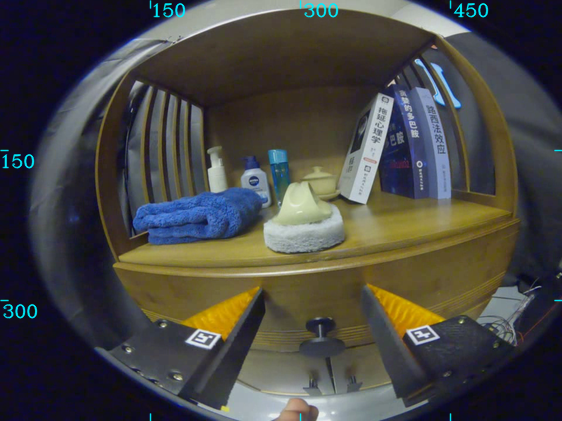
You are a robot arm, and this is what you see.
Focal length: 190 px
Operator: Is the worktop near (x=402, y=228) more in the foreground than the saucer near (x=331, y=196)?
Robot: Yes
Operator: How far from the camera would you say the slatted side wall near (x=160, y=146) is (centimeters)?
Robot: 29.8 cm
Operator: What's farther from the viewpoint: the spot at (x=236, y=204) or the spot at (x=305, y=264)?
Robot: The spot at (x=236, y=204)
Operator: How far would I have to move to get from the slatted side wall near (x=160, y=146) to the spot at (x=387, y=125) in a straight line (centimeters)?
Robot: 42.3 cm
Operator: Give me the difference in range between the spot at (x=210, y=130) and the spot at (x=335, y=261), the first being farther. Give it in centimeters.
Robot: 35.0 cm
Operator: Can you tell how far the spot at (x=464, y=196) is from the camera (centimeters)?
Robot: 20.3 cm
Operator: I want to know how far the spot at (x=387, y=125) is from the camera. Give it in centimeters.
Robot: 27.1 cm
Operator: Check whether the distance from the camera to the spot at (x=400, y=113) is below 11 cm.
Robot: No
